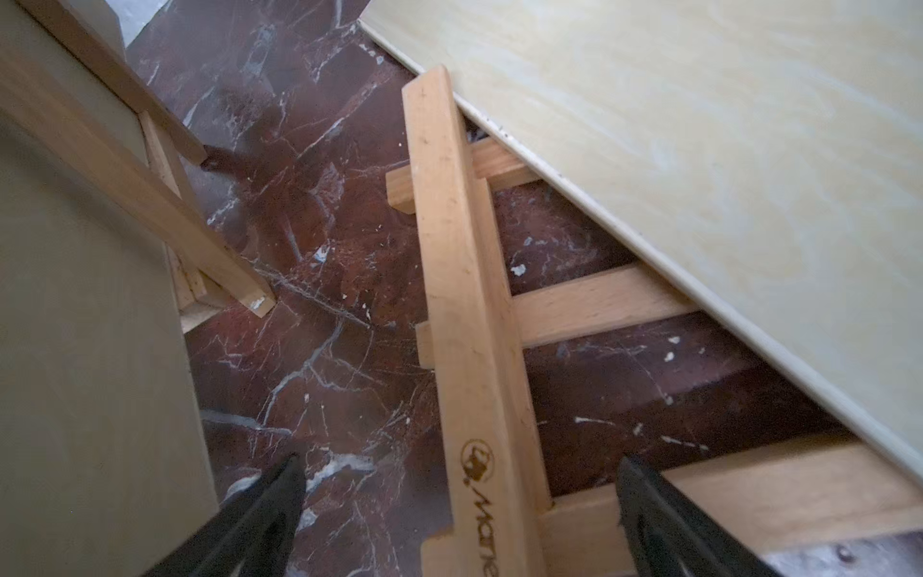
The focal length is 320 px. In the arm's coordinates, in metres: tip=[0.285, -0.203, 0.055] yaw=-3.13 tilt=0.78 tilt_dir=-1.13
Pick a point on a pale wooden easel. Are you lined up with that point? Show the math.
Pale wooden easel: at (803, 491)
Where the gripper would land, going straight down: (466, 464)
Offset right in the image ≈ 0.090 m
Offset up in the image ≈ -0.004 m
Image right, in the arm's axes = (cos(yaw), sin(yaw)) = (cos(-3.13), sin(-3.13)) = (-1.000, -0.012)
Image up, in the arm's axes = (-sin(yaw), cos(yaw)) = (0.012, -1.000)
Move = offset right · image right + offset up · image up = 0.090 · (-1.000, -0.012) + (-0.004) · (0.012, -1.000) = (-0.090, 0.003) m
New position = tip + move = (0.285, -0.203) + (-0.090, 0.003) = (0.195, -0.200) m
Length of the move = √((-0.090)² + 0.003²) = 0.090 m
Lined up (within 0.02 m)? 0.090 ≥ 0.02, so no
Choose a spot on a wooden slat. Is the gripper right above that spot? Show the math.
Wooden slat: at (613, 299)
Where the gripper would land, going straight down: (466, 464)
Offset right in the image ≈ 0.049 m
Offset up in the image ≈ 0.051 m
Image right, in the arm's axes = (cos(yaw), sin(yaw)) = (cos(-3.13), sin(-3.13)) = (-1.000, -0.012)
Image up, in the arm's axes = (-sin(yaw), cos(yaw)) = (0.012, -1.000)
Move = offset right · image right + offset up · image up = 0.049 · (-1.000, -0.012) + 0.051 · (0.012, -1.000) = (-0.048, -0.052) m
New position = tip + move = (0.285, -0.203) + (-0.048, -0.052) = (0.237, -0.255) m
Length of the move = √((-0.048)² + (-0.052)²) = 0.071 m
Lined up (within 0.02 m)? 0.071 ≥ 0.02, so no
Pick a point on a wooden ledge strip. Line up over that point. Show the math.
Wooden ledge strip: at (498, 165)
Where the gripper would land, going straight down: (466, 464)
Offset right in the image ≈ 0.005 m
Offset up in the image ≈ 0.113 m
Image right, in the arm's axes = (cos(yaw), sin(yaw)) = (cos(-3.13), sin(-3.13)) = (-1.000, -0.012)
Image up, in the arm's axes = (-sin(yaw), cos(yaw)) = (0.012, -1.000)
Move = offset right · image right + offset up · image up = 0.005 · (-1.000, -0.012) + 0.113 · (0.012, -1.000) = (-0.004, -0.113) m
New position = tip + move = (0.285, -0.203) + (-0.004, -0.113) = (0.281, -0.316) m
Length of the move = √((-0.004)² + (-0.113)²) = 0.113 m
Lined up to begin with (within 0.02 m)? 0.113 ≥ 0.02, so no
